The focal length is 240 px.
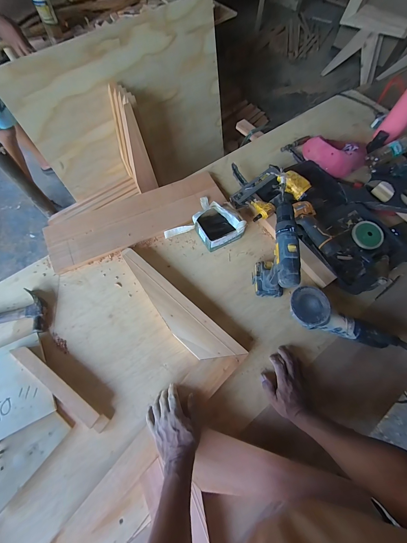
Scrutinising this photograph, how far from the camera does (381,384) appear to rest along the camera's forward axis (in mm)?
635

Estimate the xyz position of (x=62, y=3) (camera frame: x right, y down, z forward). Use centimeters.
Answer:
(-70.2, -133.9, 117.3)

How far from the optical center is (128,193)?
129.0 cm

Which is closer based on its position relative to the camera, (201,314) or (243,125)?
(201,314)

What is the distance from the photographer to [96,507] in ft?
1.594

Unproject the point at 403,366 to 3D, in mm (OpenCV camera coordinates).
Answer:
(539, 257, 639)

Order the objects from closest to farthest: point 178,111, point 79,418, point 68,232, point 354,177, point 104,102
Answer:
point 79,418 < point 68,232 < point 354,177 < point 104,102 < point 178,111

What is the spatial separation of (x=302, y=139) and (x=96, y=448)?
1200mm

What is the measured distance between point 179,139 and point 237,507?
58.71 inches

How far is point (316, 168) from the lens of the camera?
85.8cm

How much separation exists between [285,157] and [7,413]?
3.744 ft

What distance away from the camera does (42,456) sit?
52.4 cm

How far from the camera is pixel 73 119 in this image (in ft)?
3.198

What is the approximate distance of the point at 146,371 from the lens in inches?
24.24

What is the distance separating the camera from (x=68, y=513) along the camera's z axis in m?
0.497

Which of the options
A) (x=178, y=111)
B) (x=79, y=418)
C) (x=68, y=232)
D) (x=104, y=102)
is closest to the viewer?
(x=79, y=418)

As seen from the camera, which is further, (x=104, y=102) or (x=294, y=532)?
(x=104, y=102)

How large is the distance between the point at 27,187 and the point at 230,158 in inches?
38.85

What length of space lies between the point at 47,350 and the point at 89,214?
431 millimetres

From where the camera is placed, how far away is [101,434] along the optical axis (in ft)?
1.811

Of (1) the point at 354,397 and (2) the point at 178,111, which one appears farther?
(2) the point at 178,111

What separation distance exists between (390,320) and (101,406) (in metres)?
0.818

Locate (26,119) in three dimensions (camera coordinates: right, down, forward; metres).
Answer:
(-0.663, -0.567, 0.881)
